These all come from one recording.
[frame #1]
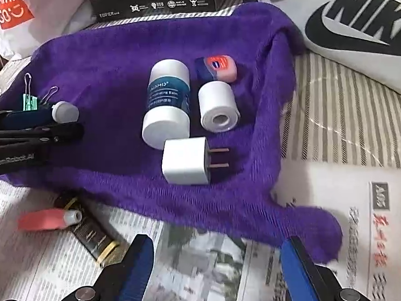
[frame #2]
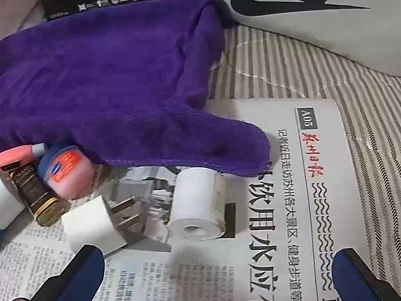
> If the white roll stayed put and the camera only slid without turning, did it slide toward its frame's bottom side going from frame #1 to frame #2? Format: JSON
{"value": "no"}
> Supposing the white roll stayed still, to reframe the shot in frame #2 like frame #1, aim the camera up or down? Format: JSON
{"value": "down"}
